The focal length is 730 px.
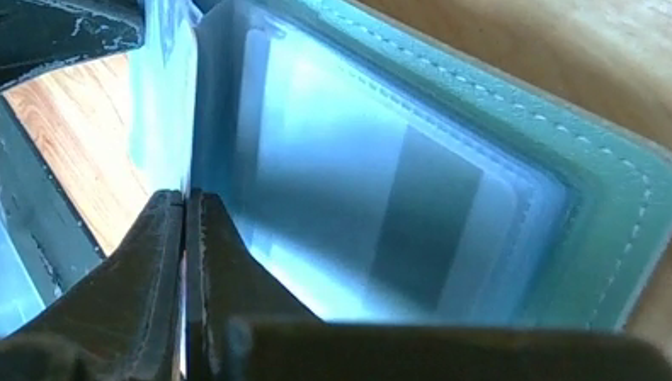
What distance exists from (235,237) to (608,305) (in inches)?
2.00

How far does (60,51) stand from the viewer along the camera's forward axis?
188mm

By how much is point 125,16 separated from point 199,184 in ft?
0.226

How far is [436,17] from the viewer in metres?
0.122

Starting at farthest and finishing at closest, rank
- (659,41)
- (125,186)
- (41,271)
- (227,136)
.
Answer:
(41,271) → (125,186) → (227,136) → (659,41)

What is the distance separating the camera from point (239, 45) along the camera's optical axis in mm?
135

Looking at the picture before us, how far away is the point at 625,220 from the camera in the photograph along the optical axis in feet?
0.335

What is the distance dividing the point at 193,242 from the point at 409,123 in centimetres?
3.8

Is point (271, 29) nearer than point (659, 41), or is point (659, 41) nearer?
point (659, 41)

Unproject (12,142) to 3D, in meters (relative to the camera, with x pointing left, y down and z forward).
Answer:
(0.181, -0.026, 0.385)

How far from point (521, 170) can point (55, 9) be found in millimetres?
125

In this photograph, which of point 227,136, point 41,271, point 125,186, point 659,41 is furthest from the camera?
point 41,271

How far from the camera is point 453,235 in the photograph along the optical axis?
0.387 ft

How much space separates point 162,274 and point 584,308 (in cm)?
5.7

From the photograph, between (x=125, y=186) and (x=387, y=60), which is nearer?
(x=387, y=60)

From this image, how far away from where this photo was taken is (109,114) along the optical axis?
0.256 m

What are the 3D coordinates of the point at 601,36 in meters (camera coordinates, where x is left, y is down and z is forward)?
(-0.034, -0.020, 0.102)

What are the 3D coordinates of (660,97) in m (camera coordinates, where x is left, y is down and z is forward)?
(-0.039, -0.012, 0.099)

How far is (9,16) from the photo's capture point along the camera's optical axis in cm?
17.1

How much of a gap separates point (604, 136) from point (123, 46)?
134 mm

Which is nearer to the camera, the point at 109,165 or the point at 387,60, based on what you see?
the point at 387,60

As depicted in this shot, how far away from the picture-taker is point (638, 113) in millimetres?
102

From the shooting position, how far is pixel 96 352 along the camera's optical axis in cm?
6.8
